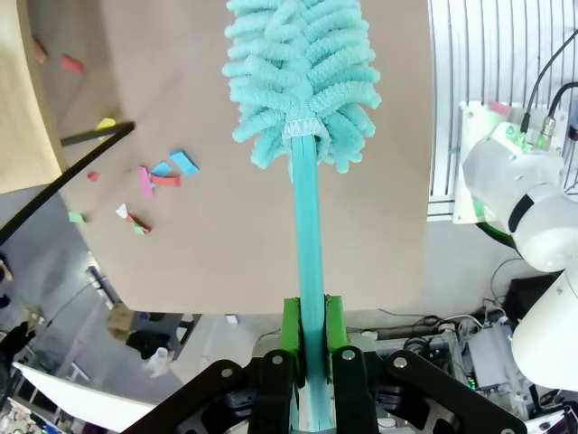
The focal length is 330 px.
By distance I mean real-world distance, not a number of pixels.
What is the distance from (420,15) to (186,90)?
0.298 metres

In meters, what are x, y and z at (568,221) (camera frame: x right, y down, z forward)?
(0.328, 0.000, 0.291)

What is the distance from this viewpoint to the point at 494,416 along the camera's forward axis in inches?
2.59

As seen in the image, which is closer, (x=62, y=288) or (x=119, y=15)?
(x=119, y=15)

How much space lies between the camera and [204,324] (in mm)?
2103

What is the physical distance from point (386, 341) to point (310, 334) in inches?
76.18

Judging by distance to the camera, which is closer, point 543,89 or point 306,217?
point 306,217

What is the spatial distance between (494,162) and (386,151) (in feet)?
0.685

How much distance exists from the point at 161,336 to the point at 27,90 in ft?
5.333

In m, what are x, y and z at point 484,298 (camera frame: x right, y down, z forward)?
(1.149, 0.459, 1.702)

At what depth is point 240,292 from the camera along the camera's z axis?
577 mm

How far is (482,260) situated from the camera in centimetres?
154.8

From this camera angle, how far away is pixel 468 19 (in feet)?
1.313

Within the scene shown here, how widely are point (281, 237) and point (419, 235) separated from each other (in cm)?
21.1

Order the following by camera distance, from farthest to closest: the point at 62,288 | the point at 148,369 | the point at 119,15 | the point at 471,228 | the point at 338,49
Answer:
the point at 62,288, the point at 148,369, the point at 471,228, the point at 119,15, the point at 338,49

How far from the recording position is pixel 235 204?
0.471 metres

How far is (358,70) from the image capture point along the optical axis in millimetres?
120

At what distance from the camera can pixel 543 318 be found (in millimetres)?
285

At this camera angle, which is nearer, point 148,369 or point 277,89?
point 277,89

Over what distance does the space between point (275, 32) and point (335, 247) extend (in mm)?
408

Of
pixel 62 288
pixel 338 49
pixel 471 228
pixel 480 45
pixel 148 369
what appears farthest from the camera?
pixel 62 288

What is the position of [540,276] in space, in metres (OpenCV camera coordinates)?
(1.508, 0.328, 1.578)

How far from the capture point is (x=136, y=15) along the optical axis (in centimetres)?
32.1
